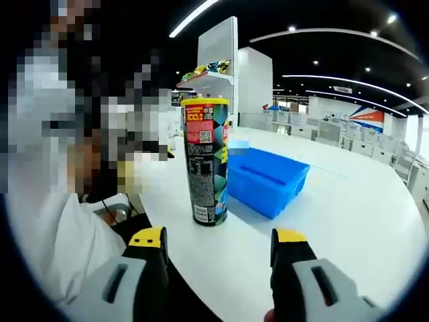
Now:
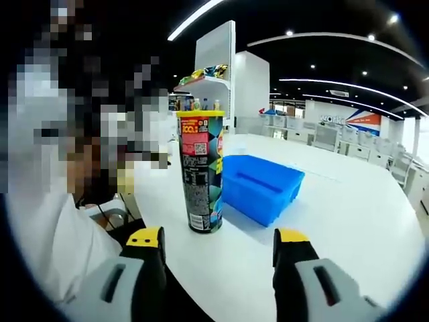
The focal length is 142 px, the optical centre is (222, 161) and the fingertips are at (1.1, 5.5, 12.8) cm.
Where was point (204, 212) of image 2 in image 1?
[209, 203]
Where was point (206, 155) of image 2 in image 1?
[211, 143]
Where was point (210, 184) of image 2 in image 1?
[215, 174]
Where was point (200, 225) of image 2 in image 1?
[204, 217]
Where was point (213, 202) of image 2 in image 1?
[218, 192]
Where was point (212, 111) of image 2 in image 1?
[217, 98]
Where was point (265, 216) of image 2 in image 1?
[271, 209]
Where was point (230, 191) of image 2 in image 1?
[234, 183]
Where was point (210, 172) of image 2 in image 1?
[216, 160]
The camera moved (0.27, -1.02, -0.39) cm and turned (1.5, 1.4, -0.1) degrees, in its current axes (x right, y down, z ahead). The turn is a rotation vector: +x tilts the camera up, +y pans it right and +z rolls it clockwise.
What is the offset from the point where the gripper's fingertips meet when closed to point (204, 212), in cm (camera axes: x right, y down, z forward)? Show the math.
Match in image 1: (209, 203)
Lens distortion: small
Without the rotation = (209, 203) rotated by (-1.5, -1.4, 0.1) degrees = (205, 207)
Parallax in y = 207 - 212 = -5 px, too small to triangulate
Estimated depth ≈ 21.5 cm
Right of the camera ≈ -2.9 cm
Down from the camera ≈ 8.1 cm
Offset = (right, down, depth) - fingertips = (-2.9, 8.1, 21.5) - (1.1, 5.5, 12.8) = (-4.0, 2.6, 8.7) cm
If I closed now, would that point be between the fingertips? no
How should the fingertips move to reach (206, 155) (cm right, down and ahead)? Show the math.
Match in image 1: (211, 143)
Lens distortion: small
Without the rotation = (211, 143) rotated by (-1.5, -1.4, 0.1) degrees = (208, 147)
Parallax in y = 147 - 155 = -8 px, too small to triangulate
Estimated depth ≈ 18.5 cm
Right of the camera = (x - centre x) × depth / focal length = (206 - 222) × 18.5 / 142 = -2.1 cm
Down from the camera = (y - centre y) × depth / focal length = (155 - 161) × 18.5 / 142 = -0.8 cm
Offset = (right, down, depth) - fingertips = (-2.1, -0.8, 18.5) - (1.1, 5.5, 12.8) = (-3.2, -6.3, 5.7) cm
If I closed now, would that point be between the fingertips? no
